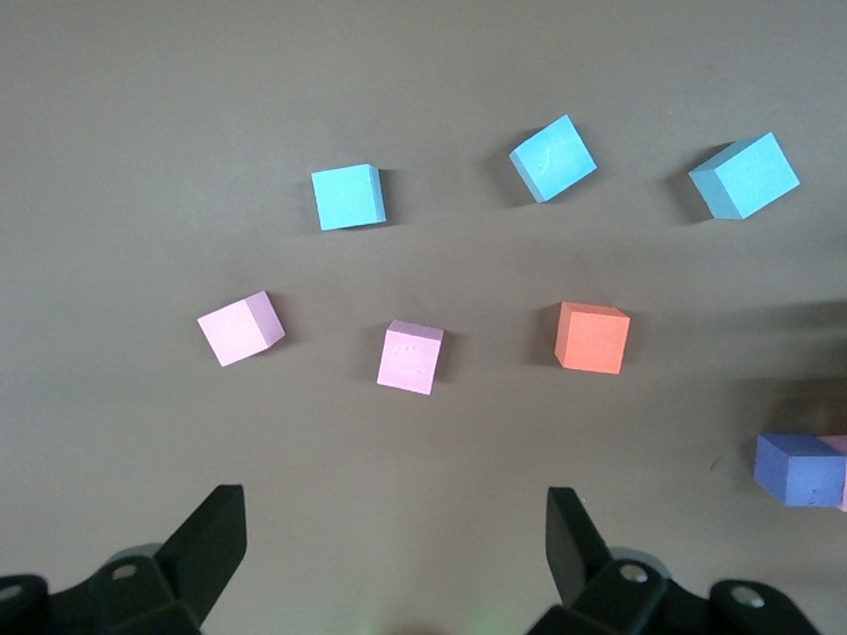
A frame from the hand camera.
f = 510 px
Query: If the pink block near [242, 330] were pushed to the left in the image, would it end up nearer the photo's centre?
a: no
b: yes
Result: a
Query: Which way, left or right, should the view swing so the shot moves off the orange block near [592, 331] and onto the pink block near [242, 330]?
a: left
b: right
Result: a
